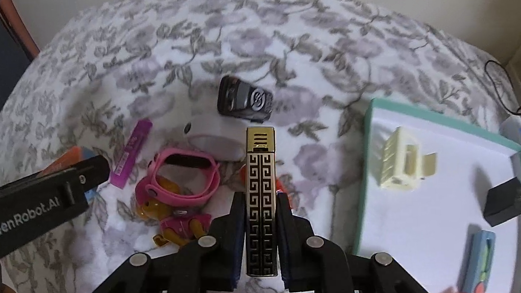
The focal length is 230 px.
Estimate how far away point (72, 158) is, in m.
0.116
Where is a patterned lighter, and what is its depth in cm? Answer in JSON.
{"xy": [260, 184], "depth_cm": 11.4}
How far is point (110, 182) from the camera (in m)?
0.200
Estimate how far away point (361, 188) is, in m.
0.187
